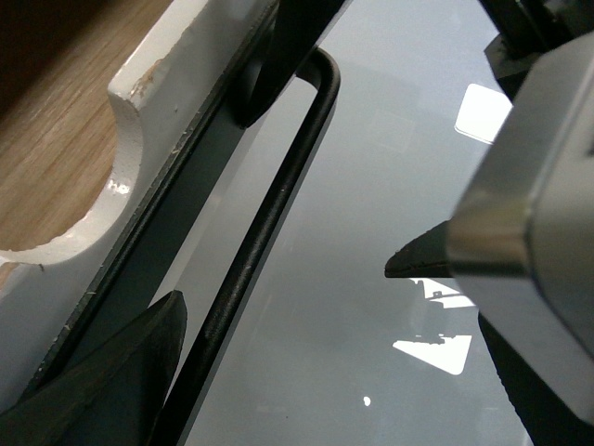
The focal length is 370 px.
Input: When you look at this photo, can you tell me which of the two, pixel column 536, row 98 or the semicircular notch at column 119, row 181, is positioned farther away from the camera that took it?
A: the semicircular notch at column 119, row 181
B: pixel column 536, row 98
Output: A
Input: What distance separates pixel column 43, row 58 from the camera?
A: 16.8 cm
B: 8.6 cm
Output: A
Input: Which one is closer to the lens, pixel column 510, row 153 or pixel column 54, row 103, in this image?
A: pixel column 510, row 153
B: pixel column 54, row 103
Output: A
Input: Looking at this photo, what's the depth of pixel column 78, row 93?
A: 5.0 cm
B: 16.4 cm
C: 2.8 cm
D: 9.1 cm
Output: B
Input: Work out how far the semicircular notch at column 119, row 181 is from pixel column 43, row 58.
A: 8.0 cm
B: 12.4 cm
Output: B
Input: Camera-to-pixel column 539, row 210 range?
A: 2.4 cm
B: 5.3 cm
C: 3.5 cm
Output: B
Input: How far off is pixel column 350, row 350 from whoever took this picture?
A: 11.8 cm
B: 5.5 cm
C: 2.5 cm
D: 25.5 cm
Output: D
